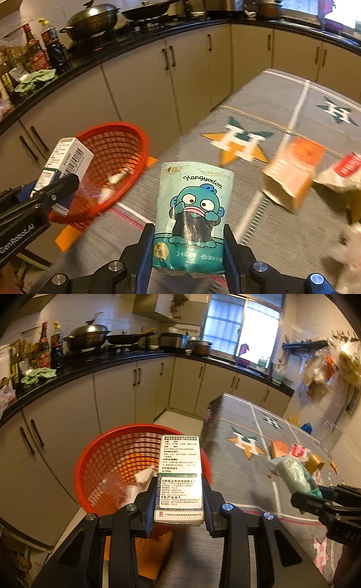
Question: From the grey tablecloth located at <294, 235>, how far is the teal Hangyodon pouch located at <194, 213>? Answer in centimeters.
Answer: 13.3 cm

Question: Estimate the distance between the camera and pixel <82, 73>. Answer in centimeters.
Answer: 65.7 cm

Question: Along the viewing direction, how far away is the teal Hangyodon pouch located at <194, 213>? Answer in centimeters.
Answer: 10.3 cm

